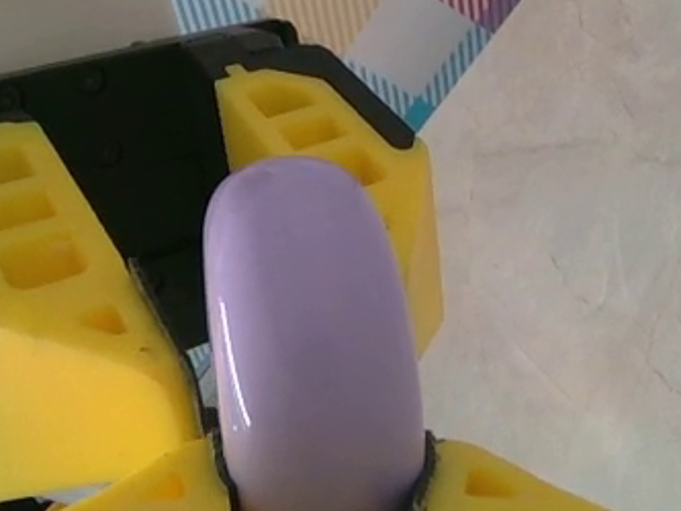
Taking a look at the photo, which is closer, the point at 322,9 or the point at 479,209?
the point at 479,209

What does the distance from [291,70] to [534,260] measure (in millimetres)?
393

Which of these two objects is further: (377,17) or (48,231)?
(377,17)

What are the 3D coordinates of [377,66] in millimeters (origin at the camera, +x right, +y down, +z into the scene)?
(34, -173, 726)

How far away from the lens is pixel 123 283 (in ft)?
0.349

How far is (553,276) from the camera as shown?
502 mm

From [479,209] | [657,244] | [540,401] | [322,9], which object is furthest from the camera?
[322,9]

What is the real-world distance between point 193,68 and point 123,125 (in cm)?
1.8

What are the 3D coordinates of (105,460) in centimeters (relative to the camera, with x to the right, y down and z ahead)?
(-3.0, 2.6, 10.3)

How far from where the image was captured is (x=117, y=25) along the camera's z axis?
160 millimetres

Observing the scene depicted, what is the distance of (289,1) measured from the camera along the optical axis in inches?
26.40

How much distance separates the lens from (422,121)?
0.770 meters

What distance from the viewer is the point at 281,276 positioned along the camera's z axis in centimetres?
7.7

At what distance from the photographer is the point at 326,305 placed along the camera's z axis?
7.6 cm

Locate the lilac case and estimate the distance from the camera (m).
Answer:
[307, 352], 0.075 m

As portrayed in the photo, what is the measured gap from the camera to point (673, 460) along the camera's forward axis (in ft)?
1.287

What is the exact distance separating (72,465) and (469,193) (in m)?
0.523
